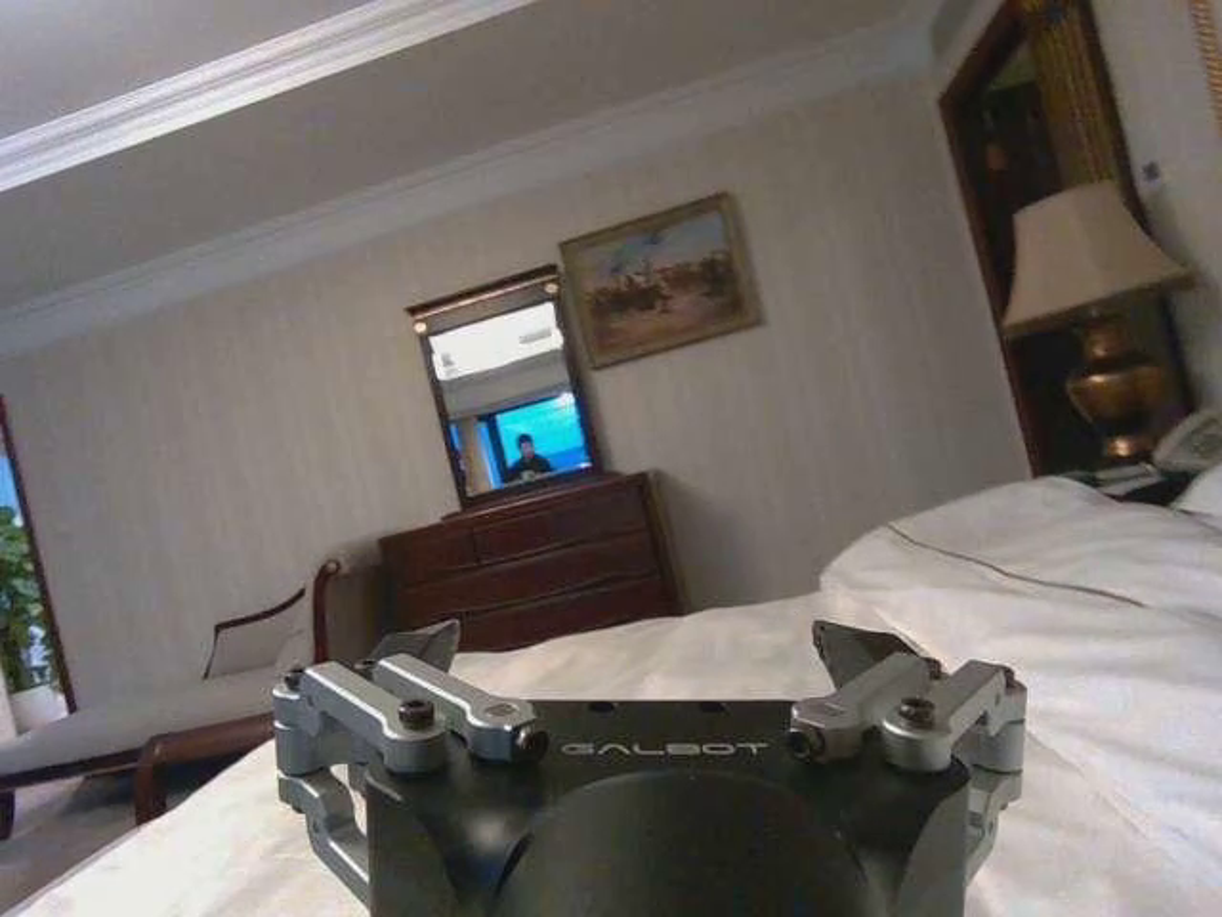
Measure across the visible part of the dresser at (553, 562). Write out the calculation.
Physical size ≈ 116.9 cm
Endpoints: (390, 596), (667, 539)
Apparent size = √((667 - 390)² + (596 - 539)²) = 283 px
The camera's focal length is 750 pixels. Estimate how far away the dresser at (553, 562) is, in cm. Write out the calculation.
Distance from the camera = focal length · physical size / apparent size = 750 · 116.9 / 283 = 309.8 cm
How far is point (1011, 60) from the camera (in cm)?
274.9
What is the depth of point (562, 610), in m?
2.977
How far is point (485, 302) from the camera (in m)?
3.471
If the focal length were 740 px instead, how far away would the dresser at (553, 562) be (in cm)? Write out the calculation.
Distance from the camera = focal length · physical size / apparent size = 740 · 116.9 / 283 = 305.7 cm
